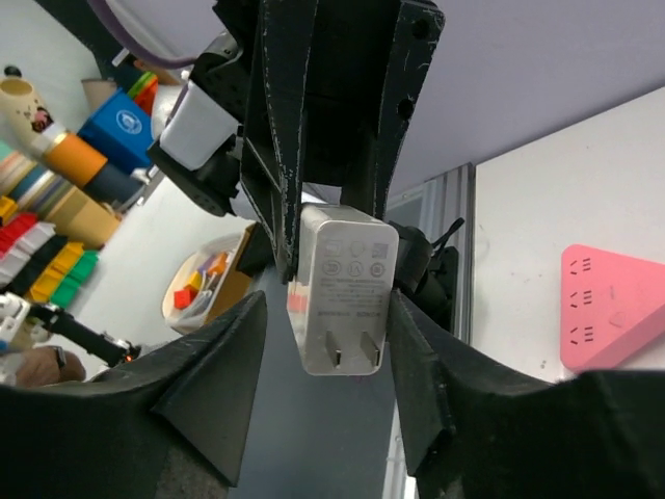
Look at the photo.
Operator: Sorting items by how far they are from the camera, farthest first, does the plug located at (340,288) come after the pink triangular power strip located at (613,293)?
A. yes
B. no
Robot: A. yes
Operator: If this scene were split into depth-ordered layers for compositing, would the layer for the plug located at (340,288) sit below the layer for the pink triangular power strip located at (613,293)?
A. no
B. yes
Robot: A. no
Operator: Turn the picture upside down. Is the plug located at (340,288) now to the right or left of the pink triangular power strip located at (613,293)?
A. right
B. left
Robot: A. right
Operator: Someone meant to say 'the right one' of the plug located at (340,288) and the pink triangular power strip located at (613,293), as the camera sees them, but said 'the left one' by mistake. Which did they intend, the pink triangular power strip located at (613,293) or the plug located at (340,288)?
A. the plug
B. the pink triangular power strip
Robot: B. the pink triangular power strip
